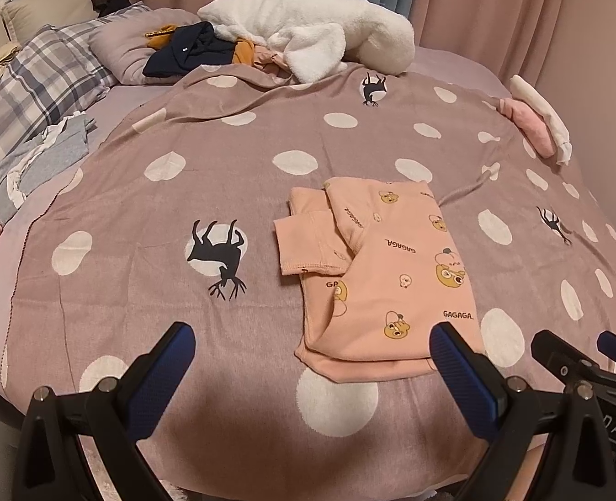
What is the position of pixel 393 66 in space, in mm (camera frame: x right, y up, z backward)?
(211, 459, -567)

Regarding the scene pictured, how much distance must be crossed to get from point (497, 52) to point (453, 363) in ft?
5.68

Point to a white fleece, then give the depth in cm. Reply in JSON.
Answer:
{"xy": [310, 37], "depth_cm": 50.3}

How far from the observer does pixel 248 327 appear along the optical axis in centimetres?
23.0

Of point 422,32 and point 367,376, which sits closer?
point 367,376

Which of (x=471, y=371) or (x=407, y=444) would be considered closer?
(x=471, y=371)

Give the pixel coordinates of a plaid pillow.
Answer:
[50, 78]

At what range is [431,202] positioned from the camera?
1.073 feet

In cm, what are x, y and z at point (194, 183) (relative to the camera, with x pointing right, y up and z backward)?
(-15.1, 8.9, -34.4)

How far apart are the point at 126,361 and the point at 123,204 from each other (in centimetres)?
20.9

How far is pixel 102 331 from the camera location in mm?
202

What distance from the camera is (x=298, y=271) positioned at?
239 mm

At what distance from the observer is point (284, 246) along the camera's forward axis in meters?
0.26

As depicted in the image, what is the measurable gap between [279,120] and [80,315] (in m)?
0.45

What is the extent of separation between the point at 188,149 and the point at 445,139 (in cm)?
50.9

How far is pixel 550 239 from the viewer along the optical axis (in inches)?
13.95

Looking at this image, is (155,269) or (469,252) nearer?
(155,269)

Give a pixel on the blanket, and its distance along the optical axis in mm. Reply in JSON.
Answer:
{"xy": [233, 165], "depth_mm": 377}

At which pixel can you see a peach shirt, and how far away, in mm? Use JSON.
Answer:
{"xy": [387, 275], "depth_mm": 239}

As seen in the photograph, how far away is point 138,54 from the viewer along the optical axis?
555 millimetres

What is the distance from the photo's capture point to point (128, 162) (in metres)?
0.36

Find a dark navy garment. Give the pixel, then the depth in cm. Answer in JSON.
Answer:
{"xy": [191, 49], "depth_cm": 53.2}
